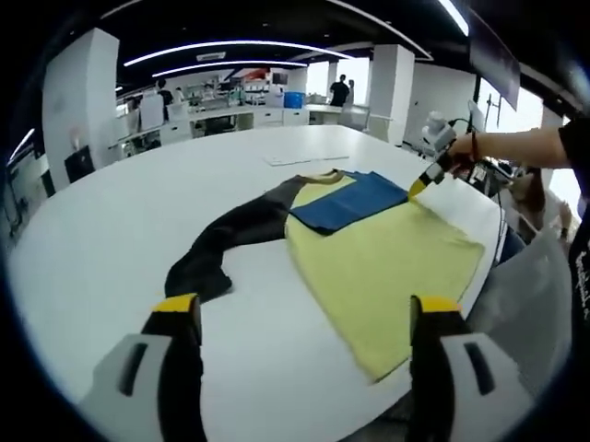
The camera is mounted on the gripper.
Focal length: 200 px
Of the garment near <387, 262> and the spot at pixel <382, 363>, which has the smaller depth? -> The closer one is the spot at pixel <382, 363>.
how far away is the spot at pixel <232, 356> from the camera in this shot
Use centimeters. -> Maybe 15.5 cm.
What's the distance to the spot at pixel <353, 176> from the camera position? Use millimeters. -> That's 519 mm.
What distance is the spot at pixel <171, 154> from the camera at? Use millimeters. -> Close to 682 mm.
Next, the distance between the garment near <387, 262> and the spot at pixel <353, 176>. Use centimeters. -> 30.5 cm or so.
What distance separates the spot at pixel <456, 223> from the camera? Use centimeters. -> It's about 37.4 cm away.
